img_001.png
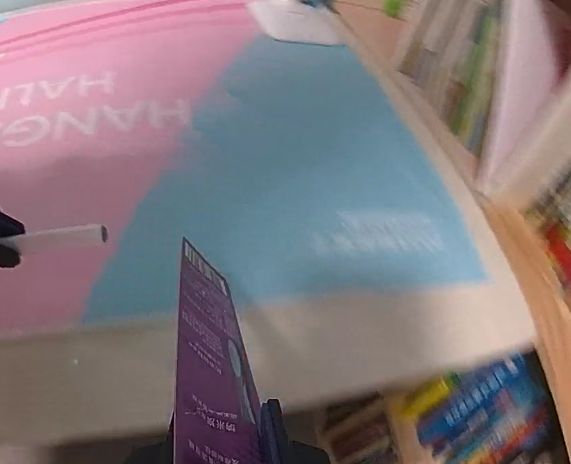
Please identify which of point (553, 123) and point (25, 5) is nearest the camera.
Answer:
point (553, 123)
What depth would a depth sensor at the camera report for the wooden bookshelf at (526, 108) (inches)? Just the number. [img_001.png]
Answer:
15.1
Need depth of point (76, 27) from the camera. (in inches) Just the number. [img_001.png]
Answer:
19.3
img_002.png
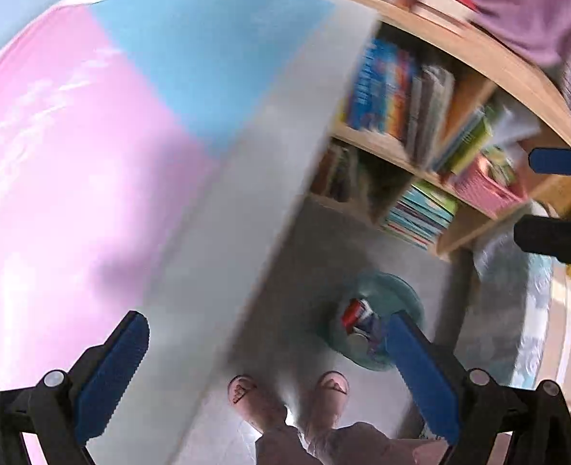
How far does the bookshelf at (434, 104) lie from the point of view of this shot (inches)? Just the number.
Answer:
20.6
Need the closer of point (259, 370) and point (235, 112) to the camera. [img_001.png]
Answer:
point (259, 370)
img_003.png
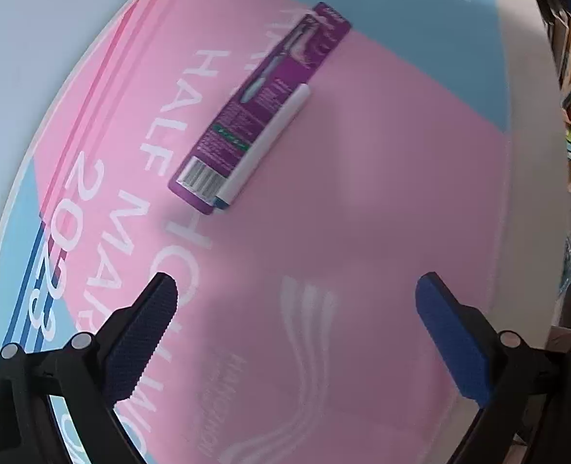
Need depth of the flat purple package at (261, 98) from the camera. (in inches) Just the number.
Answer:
8.5
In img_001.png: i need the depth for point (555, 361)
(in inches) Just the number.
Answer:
13.6
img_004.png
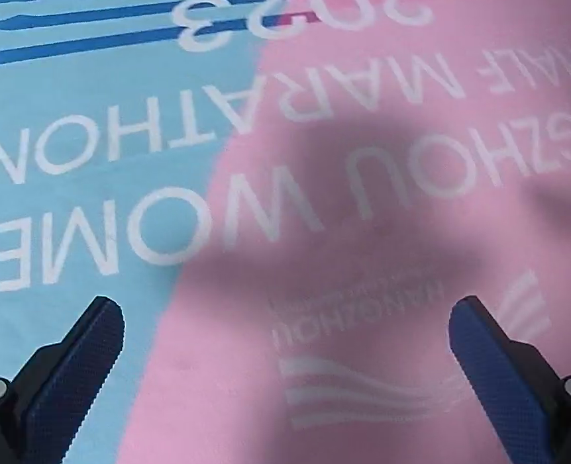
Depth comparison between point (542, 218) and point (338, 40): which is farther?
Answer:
point (338, 40)
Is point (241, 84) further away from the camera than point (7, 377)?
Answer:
Yes
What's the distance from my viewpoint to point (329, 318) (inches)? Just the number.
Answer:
8.3
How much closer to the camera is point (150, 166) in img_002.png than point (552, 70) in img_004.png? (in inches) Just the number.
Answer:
2.8
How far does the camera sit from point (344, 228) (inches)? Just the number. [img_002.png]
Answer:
41.4
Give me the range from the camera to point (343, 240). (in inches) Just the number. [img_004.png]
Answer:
8.9
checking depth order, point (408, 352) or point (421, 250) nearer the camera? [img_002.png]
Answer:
point (408, 352)
